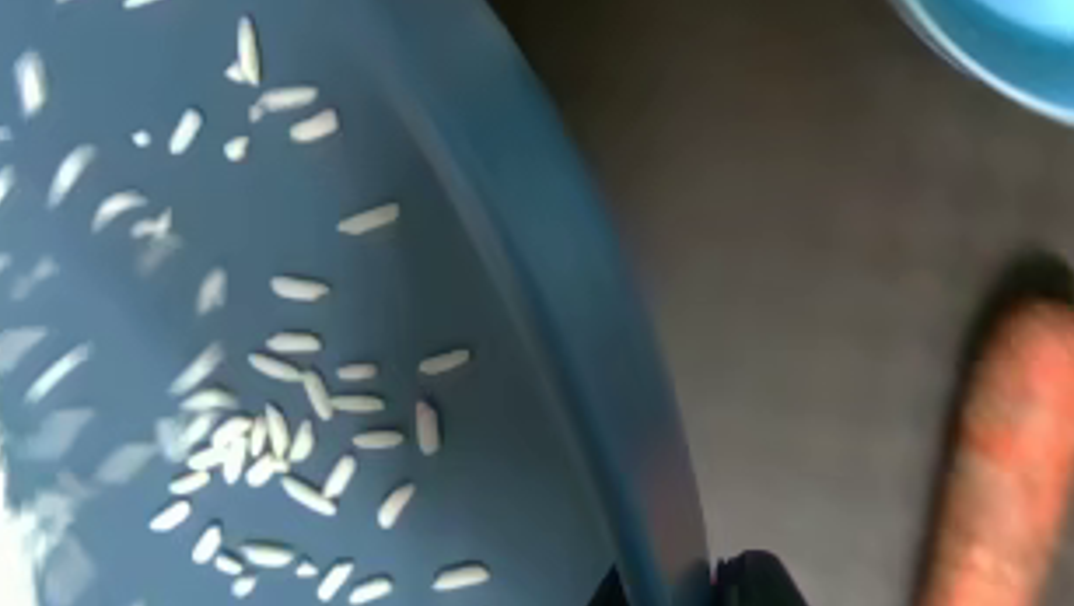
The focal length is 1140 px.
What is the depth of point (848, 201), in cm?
26.4
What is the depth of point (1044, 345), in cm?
25.0
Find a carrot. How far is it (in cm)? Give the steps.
Location: (1037, 380)
Edge pixels: (934, 534), (1048, 569)
Span in pixels = sqrt((1048 - 934)^2 + (569 - 534)^2) = 119 px
Physical span ≈ 2.6 cm
Distance from the camera = focal length * physical span / span in pixels = 1140 * 2.6 / 119 = 24.9 cm
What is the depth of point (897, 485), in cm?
26.3
